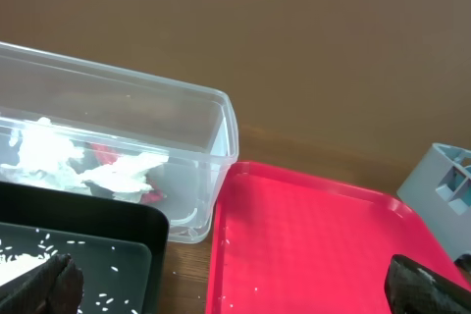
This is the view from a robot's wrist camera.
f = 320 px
end effector to the black tray near (21, 208) axial: 16.5 centimeters
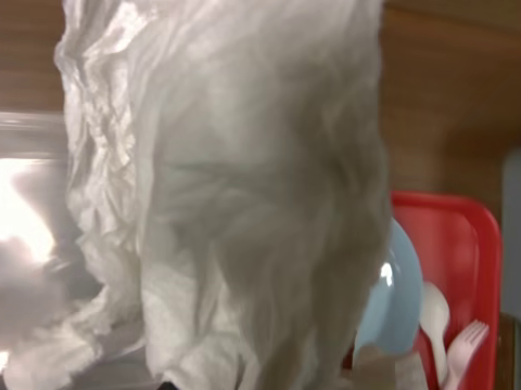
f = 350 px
end effector to the white plastic fork near (467, 342) axial: 16.0 centimeters
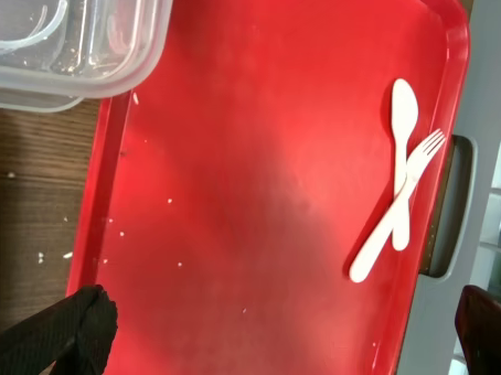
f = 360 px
end effector to the white plastic fork near (429, 147) axial: 24.2 centimeters
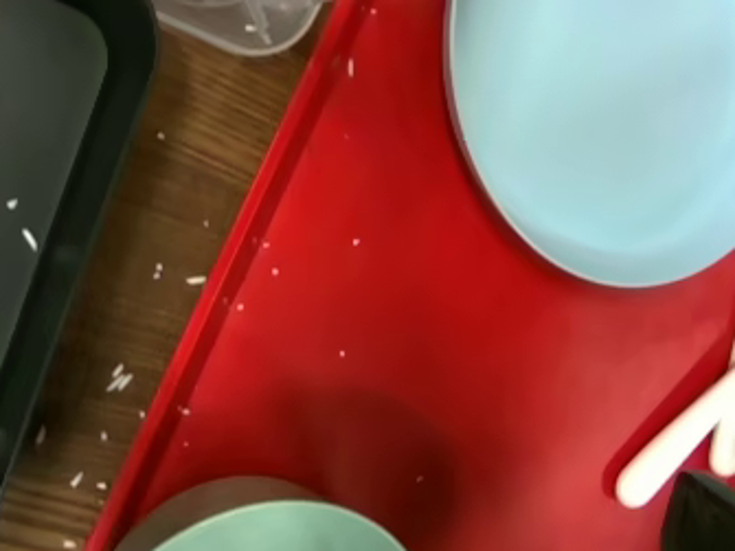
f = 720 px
end effector to the plate near (641, 14) axial: 23.2 centimeters
